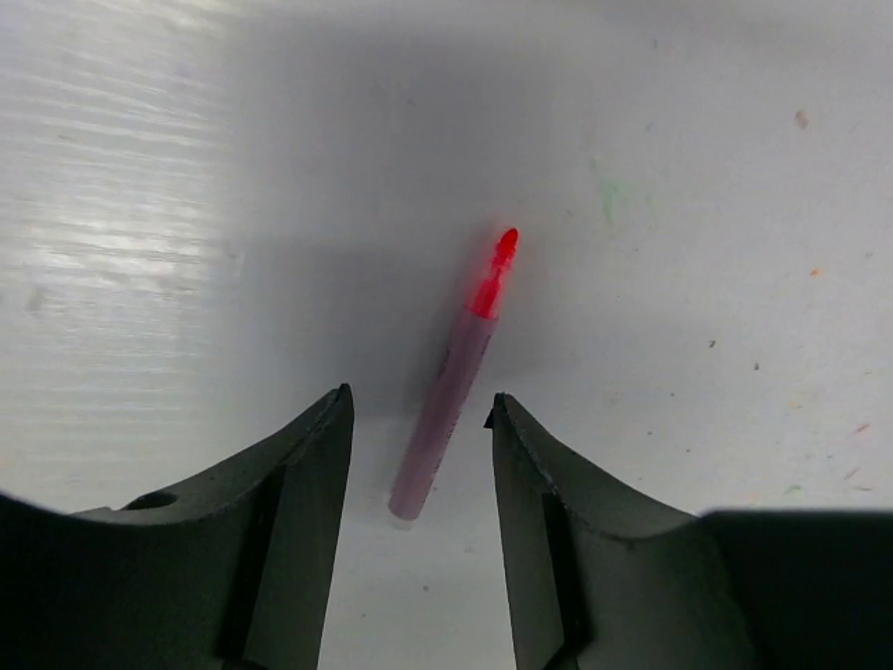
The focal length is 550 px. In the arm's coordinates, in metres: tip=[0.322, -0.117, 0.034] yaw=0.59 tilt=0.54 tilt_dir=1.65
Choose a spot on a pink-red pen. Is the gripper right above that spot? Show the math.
Pink-red pen: pixel (472, 331)
Spot straight below the gripper: (405, 367)
Offset right in the image ≈ 0.021 m
Offset up in the image ≈ 0.010 m
Image right, in the arm's axes = (cos(yaw), sin(yaw)) = (cos(0.59), sin(0.59)) = (0.831, 0.556)
Image up, in the arm's axes = (-sin(yaw), cos(yaw)) = (-0.556, 0.831)
Move = offset right × image right + offset up × image up = 0.021 × (0.831, 0.556) + 0.010 × (-0.556, 0.831) = (0.012, 0.020) m
New position = tip + move = (0.322, -0.117) + (0.012, 0.020) = (0.334, -0.097) m
Distance to move = √(0.012² + 0.020²) = 0.023 m
Lined up (within 0.02 m)? 0.023 ≥ 0.02, so no
